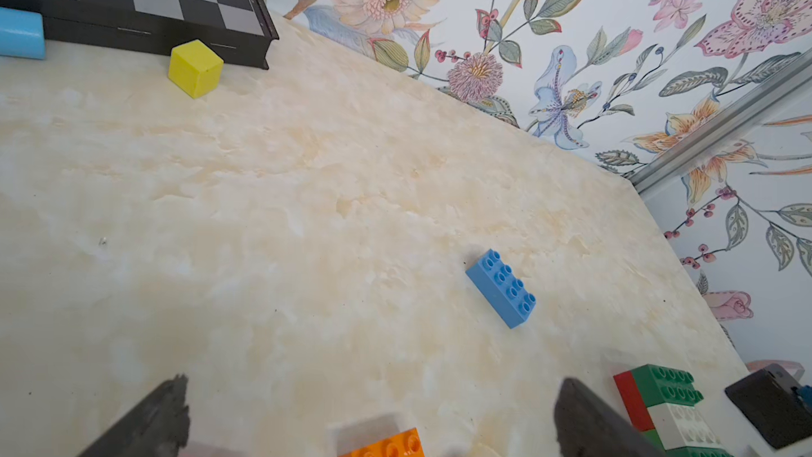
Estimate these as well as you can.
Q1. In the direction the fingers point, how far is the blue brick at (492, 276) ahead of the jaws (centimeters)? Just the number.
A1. 21.8

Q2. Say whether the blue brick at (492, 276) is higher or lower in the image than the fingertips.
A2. higher

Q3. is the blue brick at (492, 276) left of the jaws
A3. no

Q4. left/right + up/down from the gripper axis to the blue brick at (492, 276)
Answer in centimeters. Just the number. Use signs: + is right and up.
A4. (11.1, -14.0)

